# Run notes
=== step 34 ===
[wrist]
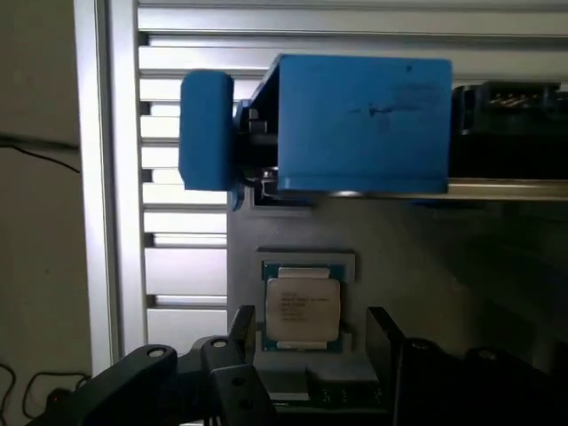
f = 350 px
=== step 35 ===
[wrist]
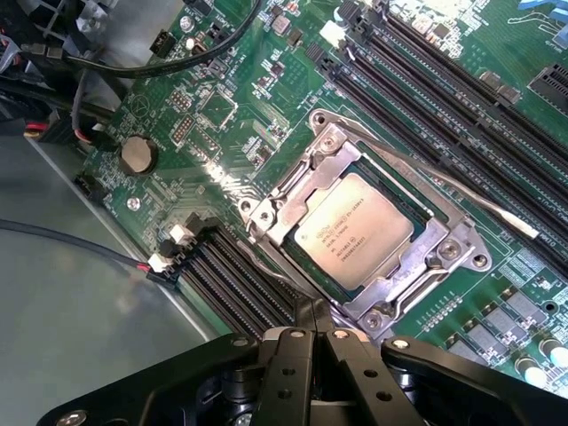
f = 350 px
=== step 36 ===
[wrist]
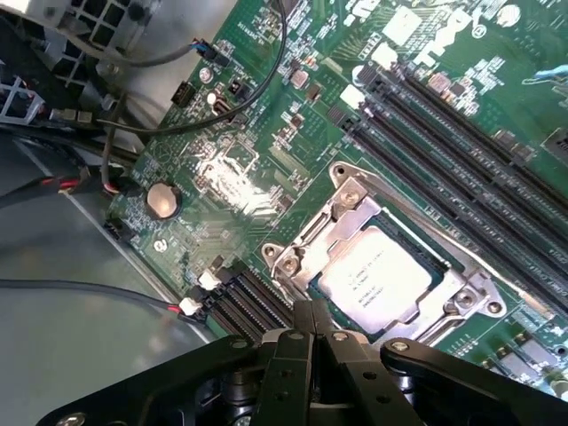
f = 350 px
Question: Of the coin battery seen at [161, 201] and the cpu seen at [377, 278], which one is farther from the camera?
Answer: the coin battery

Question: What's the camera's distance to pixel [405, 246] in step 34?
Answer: 0.210m

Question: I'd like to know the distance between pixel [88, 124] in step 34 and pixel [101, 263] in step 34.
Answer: 0.085m

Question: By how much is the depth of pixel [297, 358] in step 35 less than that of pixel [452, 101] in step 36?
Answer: 0.058m

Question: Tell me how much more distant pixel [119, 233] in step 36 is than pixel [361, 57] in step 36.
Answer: 0.046m

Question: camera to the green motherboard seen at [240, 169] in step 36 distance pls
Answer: 0.187m

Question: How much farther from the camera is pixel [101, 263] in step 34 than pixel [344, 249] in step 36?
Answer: 0.048m

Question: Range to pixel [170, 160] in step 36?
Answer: 0.200m

